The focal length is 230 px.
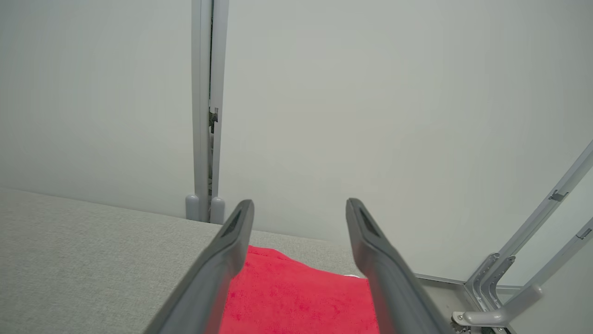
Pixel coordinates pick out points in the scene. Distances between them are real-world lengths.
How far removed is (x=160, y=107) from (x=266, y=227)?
1.450 ft

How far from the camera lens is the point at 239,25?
1.582 ft

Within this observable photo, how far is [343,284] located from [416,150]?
438mm

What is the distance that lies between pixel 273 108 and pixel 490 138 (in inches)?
21.73

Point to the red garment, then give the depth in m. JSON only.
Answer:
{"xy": [296, 297], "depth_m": 0.263}

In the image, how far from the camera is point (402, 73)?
1.683 feet

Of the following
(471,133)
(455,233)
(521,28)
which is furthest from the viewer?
(455,233)

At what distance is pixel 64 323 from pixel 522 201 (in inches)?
39.38

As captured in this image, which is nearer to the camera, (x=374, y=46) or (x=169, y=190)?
(x=374, y=46)

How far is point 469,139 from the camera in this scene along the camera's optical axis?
566 millimetres

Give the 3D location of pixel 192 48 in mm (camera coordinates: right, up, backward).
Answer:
(-227, 262, -499)

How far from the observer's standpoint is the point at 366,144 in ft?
1.948

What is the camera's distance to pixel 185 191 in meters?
0.656

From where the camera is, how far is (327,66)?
0.515 meters

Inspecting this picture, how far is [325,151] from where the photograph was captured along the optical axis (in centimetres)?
60.7

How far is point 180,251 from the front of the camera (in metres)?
0.339

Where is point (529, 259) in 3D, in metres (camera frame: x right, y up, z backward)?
(0.739, -0.294, -0.679)

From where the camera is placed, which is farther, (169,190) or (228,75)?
(169,190)
